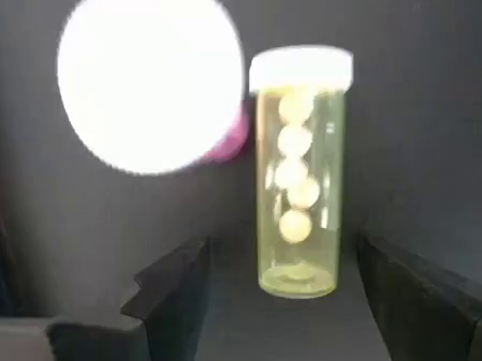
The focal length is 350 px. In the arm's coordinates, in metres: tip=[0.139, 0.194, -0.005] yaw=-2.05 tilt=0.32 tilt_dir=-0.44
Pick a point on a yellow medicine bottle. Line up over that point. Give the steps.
Yellow medicine bottle: at (302, 173)
Going straight down, the gripper lands at: (283, 253)
Gap right in the picture ≈ 0.003 m
Gap up in the picture ≈ 0.024 m
Picture right, in the arm's axes = (cos(yaw), sin(yaw)) = (cos(-2.05), sin(-2.05)) = (-0.461, -0.887)
Picture up, in the arm's axes = (-sin(yaw), cos(yaw)) = (0.887, -0.461)
Move = gap right × picture right + gap up × picture up = 0.003 × (-0.461, -0.887) + 0.024 × (0.887, -0.461) = (0.020, -0.014) m
Goal = tip + move = (0.139, 0.194) + (0.020, -0.014) = (0.159, 0.180) m
Length of the move = √(0.020² + (-0.014)²) = 0.024 m
Lined up before moving (within 0.02 m)? 0.024 ≥ 0.02, so no
